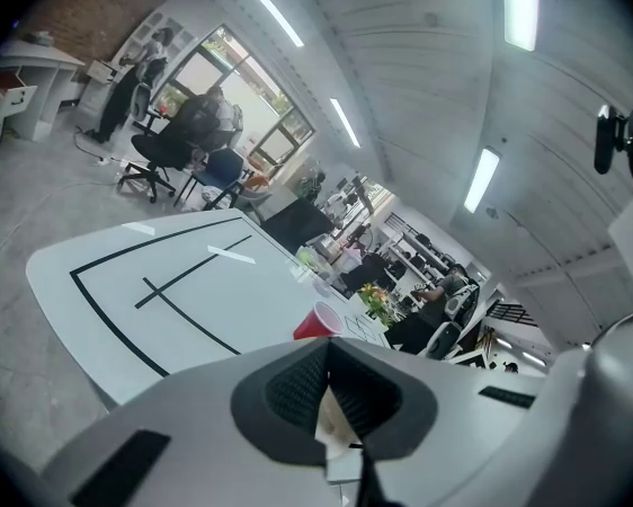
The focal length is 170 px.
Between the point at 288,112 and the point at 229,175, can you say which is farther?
the point at 288,112

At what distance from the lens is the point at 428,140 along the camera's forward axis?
1983 mm

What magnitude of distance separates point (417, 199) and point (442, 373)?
4325 millimetres

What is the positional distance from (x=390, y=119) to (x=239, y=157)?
2.422m

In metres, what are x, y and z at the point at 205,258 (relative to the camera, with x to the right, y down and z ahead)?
(-0.206, 0.009, 0.288)

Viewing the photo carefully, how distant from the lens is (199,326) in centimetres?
18.7

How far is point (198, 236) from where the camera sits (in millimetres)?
317

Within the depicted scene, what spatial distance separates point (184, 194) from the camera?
70.61 inches

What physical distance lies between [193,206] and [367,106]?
3115mm

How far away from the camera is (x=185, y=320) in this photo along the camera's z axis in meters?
0.176

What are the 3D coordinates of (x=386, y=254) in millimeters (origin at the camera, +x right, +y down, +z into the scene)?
(1504, 10, 3471)

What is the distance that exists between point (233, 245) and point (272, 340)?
0.823 ft

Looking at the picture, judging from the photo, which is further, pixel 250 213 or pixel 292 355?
pixel 250 213

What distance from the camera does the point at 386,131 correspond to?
2577mm

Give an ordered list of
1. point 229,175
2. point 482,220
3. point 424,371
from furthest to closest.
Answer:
1. point 482,220
2. point 229,175
3. point 424,371

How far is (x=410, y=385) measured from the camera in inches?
2.10

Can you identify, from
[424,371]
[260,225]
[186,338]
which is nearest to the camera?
[424,371]

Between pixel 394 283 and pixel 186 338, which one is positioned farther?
pixel 394 283

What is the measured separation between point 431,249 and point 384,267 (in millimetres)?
1084

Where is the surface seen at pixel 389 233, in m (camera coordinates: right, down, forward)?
(1.674, -0.461, 3.725)

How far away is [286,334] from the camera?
299 mm

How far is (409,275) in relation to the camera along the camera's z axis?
3.045 metres

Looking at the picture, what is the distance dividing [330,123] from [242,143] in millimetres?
2344
